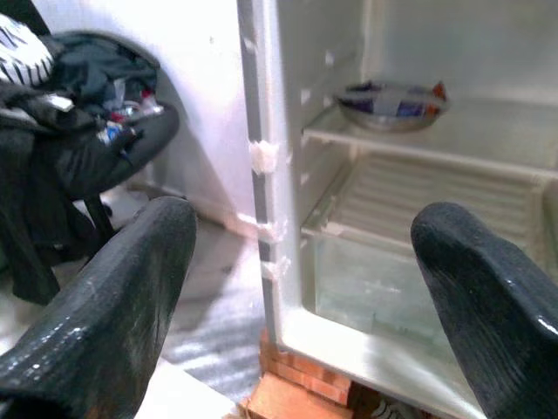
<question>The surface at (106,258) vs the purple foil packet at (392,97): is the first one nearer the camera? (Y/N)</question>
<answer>Y</answer>
